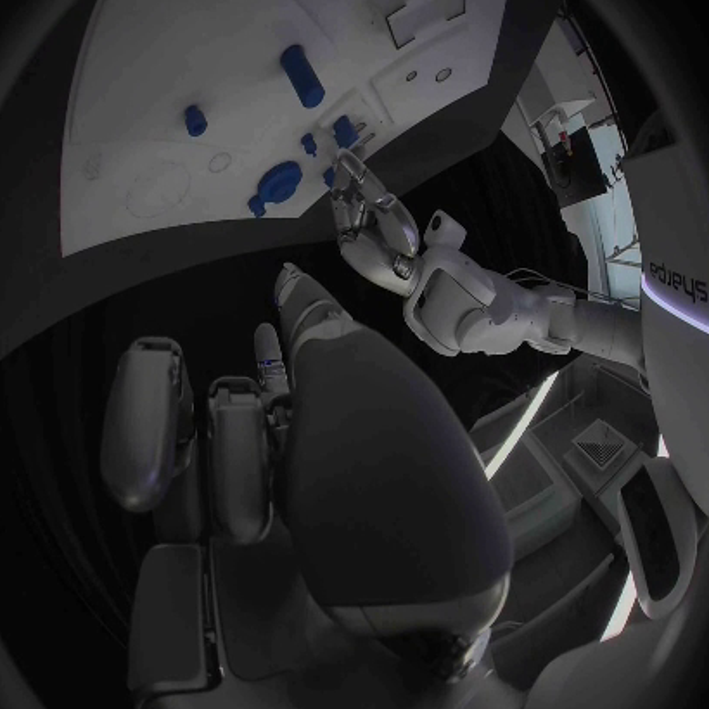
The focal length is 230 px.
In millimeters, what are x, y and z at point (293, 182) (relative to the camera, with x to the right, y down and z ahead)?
(-76, -182, 266)

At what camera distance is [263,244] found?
1.499ft

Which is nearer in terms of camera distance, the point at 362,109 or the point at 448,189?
the point at 362,109

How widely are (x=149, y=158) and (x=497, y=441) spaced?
2.744 metres

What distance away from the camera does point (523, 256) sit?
1.136 metres

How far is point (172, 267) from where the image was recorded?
0.275 m

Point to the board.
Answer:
[213,44]

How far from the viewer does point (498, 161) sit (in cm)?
109.1

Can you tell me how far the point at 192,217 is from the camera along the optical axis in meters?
0.214

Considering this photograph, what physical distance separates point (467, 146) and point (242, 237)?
22.99 inches

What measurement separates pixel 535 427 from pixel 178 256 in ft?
9.655

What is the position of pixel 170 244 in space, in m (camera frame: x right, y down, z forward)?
(-0.233, -0.118, 0.227)

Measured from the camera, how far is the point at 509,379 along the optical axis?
118.9 centimetres

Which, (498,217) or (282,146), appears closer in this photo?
(282,146)

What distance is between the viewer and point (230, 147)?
0.165 meters

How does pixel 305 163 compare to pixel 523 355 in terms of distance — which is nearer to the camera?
pixel 305 163

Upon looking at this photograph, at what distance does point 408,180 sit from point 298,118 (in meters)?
0.499

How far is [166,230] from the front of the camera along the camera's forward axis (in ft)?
0.655
